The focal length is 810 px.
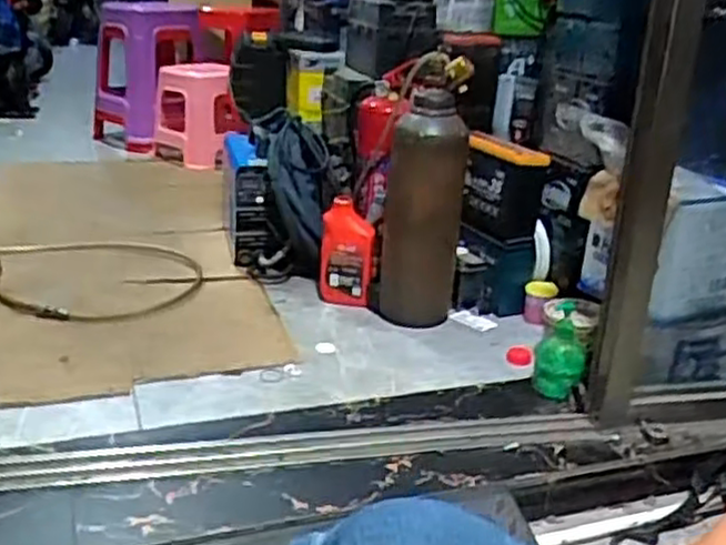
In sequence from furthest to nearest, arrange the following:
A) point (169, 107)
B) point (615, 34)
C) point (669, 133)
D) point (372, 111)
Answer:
point (169, 107) → point (372, 111) → point (615, 34) → point (669, 133)

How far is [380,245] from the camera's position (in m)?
1.718

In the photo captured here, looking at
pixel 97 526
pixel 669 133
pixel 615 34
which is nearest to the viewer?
pixel 97 526

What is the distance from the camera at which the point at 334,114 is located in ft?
7.008

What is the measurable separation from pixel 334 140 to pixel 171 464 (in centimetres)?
119.9

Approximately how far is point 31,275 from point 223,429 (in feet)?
2.408

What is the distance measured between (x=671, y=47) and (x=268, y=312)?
89.5 cm

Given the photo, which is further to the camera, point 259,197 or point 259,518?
point 259,197

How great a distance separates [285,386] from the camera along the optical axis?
1.377m

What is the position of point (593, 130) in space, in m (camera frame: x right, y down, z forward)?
(0.384, -0.237, 1.348)

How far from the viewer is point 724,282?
4.461 feet

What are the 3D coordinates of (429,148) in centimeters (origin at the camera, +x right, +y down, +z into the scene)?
(13.0, -24.5, 158.7)

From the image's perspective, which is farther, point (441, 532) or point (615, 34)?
point (615, 34)

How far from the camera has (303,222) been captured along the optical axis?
181.1 centimetres

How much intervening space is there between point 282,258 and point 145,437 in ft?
2.268

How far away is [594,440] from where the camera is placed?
4.203ft

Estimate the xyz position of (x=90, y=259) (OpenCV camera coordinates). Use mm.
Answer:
(-630, -31, 1856)

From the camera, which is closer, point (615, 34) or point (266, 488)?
point (266, 488)

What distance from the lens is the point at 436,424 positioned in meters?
1.310

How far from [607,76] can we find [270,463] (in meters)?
1.000

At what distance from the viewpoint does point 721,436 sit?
4.312 feet

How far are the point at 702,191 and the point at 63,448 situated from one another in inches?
41.24

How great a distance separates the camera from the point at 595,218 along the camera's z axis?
1.411 m
